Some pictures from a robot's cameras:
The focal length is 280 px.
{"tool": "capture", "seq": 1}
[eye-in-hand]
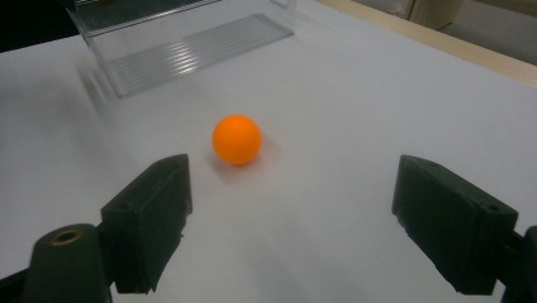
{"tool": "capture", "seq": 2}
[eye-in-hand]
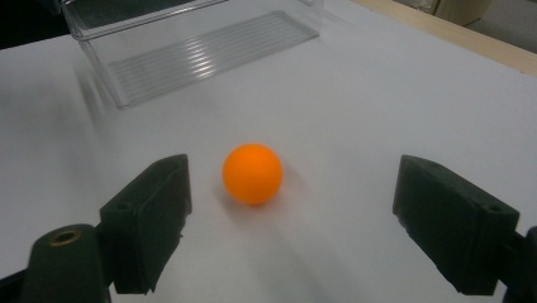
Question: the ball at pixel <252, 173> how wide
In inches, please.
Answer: Approximately 1.5 in.

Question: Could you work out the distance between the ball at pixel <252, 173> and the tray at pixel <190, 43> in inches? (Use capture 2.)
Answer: Just about 9.0 in.

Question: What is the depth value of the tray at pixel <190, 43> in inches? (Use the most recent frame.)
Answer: Approximately 12.9 in.

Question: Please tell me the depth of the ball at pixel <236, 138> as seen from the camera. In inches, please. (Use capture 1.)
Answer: Close to 8.3 in.

